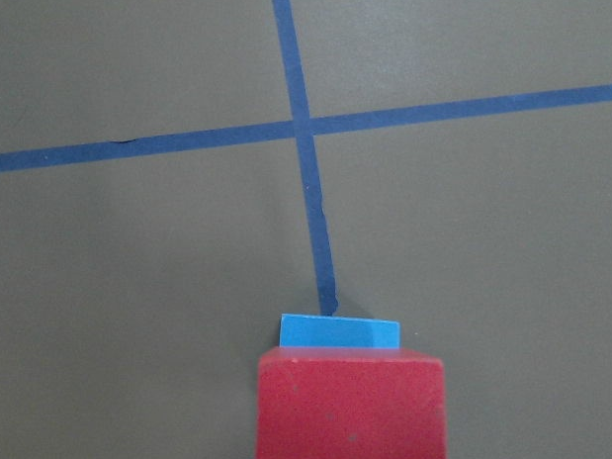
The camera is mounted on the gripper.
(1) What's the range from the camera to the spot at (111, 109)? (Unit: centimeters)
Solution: 24.8 centimeters
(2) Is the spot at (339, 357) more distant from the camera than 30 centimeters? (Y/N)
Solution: N
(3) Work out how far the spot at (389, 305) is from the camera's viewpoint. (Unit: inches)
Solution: 9.6 inches
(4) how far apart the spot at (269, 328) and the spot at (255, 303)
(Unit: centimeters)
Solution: 1.5 centimeters
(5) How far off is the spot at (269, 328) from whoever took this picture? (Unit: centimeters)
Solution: 23.7 centimeters
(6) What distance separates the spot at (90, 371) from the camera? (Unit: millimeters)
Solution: 229 millimeters
